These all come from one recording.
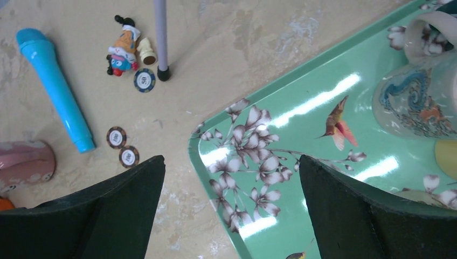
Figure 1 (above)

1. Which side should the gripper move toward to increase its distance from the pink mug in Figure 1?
right
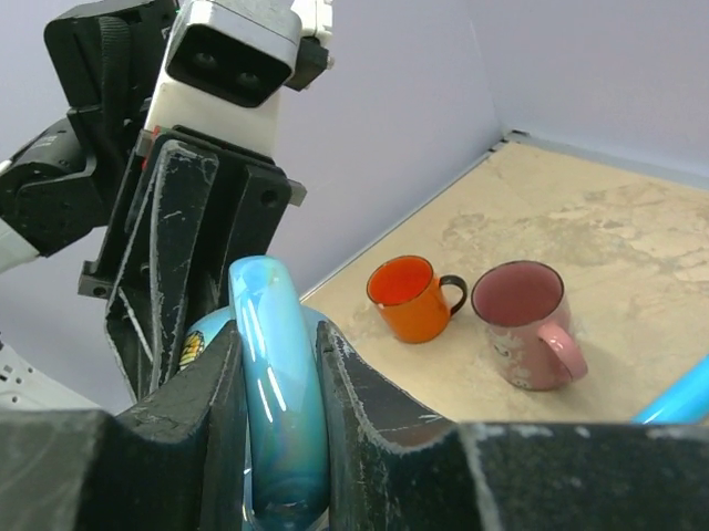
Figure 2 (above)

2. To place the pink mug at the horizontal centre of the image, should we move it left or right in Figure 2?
left
